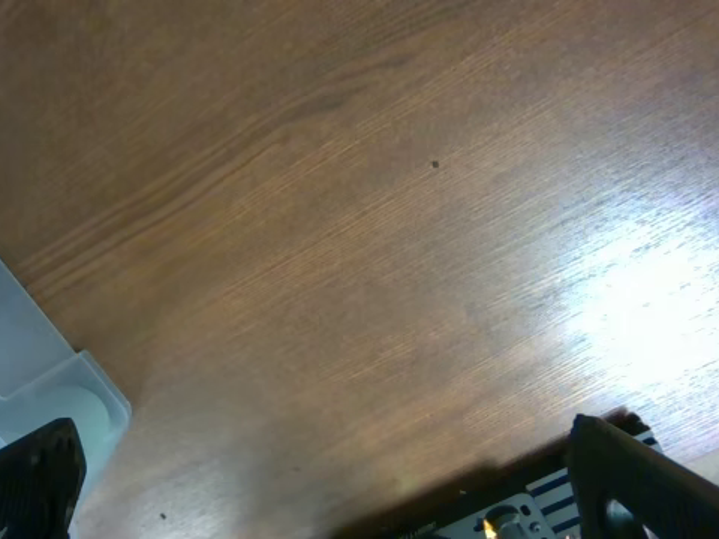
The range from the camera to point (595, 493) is 0.088 m.
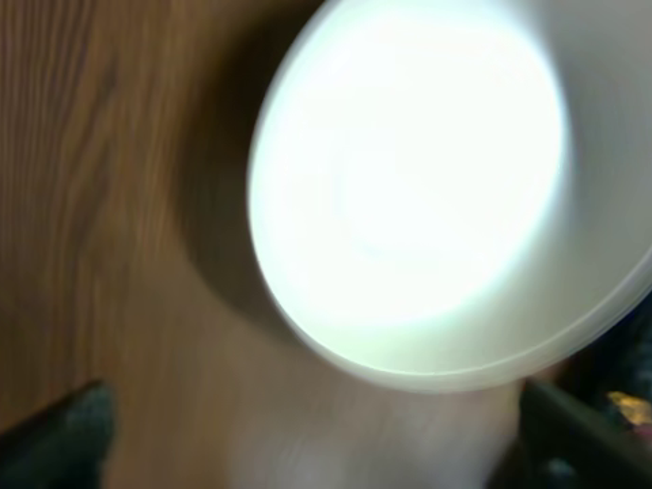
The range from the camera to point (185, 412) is 0.281 m.
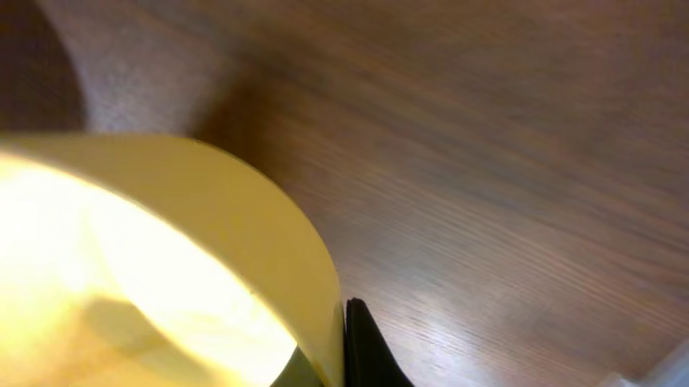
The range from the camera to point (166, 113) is 0.127 m.
